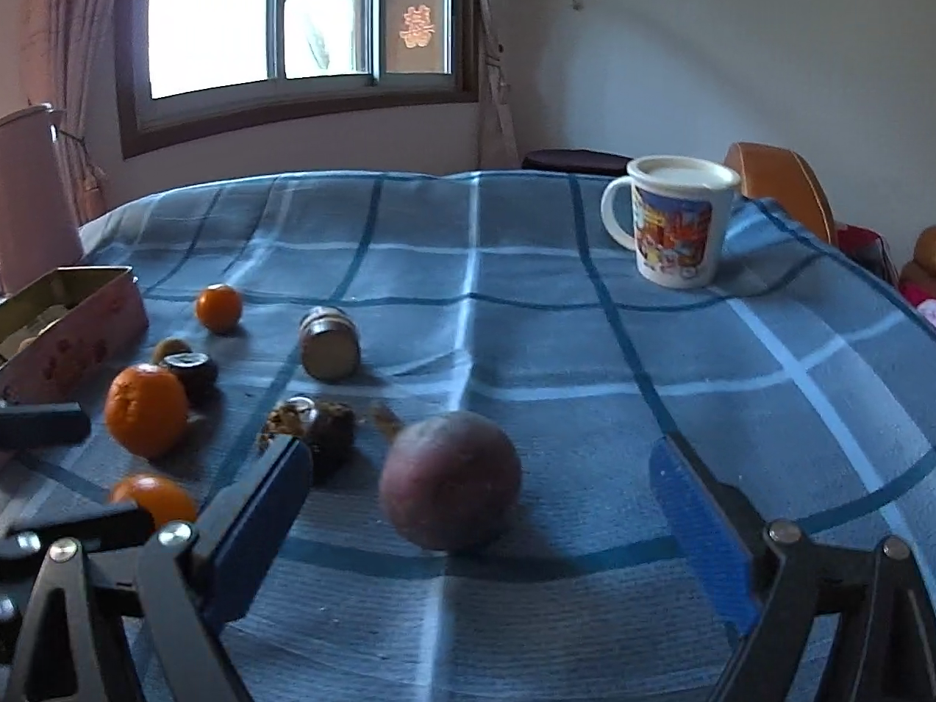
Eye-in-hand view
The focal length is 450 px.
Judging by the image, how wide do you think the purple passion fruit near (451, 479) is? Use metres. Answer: 0.047
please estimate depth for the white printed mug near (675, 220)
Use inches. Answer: 12.7
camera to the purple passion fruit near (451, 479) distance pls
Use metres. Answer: 0.131
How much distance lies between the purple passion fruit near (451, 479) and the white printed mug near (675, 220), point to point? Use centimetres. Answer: 28.0
